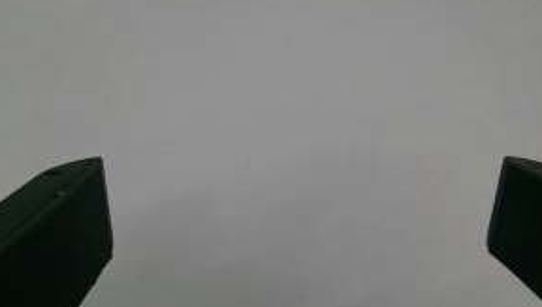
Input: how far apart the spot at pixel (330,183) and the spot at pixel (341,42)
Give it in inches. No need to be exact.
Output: 4 in
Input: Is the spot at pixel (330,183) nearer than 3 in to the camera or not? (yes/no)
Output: no
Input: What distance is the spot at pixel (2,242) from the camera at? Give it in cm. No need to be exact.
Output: 6 cm
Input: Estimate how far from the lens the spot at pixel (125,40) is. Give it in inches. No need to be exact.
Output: 9 in
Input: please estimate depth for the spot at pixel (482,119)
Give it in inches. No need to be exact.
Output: 8 in
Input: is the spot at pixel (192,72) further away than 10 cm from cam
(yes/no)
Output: yes
